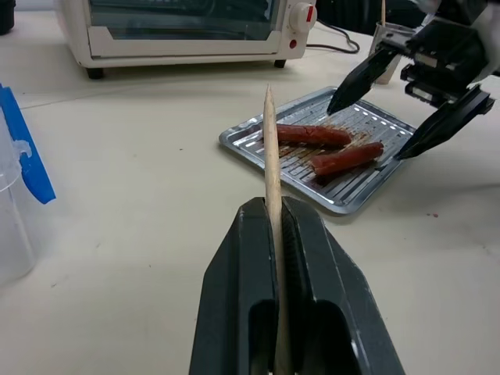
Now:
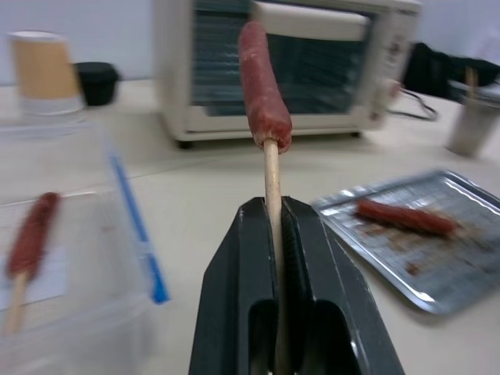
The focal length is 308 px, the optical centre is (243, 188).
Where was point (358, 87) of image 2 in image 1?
[275, 11]
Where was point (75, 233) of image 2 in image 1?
out of view
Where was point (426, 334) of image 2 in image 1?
hidden
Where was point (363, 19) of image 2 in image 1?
out of view
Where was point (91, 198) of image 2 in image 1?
out of view
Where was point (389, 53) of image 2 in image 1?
out of view
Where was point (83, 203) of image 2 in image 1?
out of view
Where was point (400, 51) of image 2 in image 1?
out of view
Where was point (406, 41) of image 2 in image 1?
out of view
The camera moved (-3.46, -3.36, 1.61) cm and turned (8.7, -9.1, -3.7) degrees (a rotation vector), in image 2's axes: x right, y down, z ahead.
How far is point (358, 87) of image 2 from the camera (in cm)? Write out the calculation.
In image 1: (275, 11)
Lens distortion: small
Corrected for the turn = (275, 11) rotated by (-8.7, 9.1, 3.7) degrees = (331, 68)
Disparity in x = 331 − 358 = -27 px
Pixels from centre = 331 − 243 = 88 px
Depth = (focal length × move right − pixels from centre × move ahead) / disparity = (308 × (-3.46) − 88 × 1.61) / (-27) = (-1065.68 − 141.68) / (-27) = -1207.36 / (-27) = 44.7 cm
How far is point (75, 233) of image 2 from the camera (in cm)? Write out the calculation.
In image 1: out of view, so can't triangulate
Depth by eye ≈ 25.5 cm
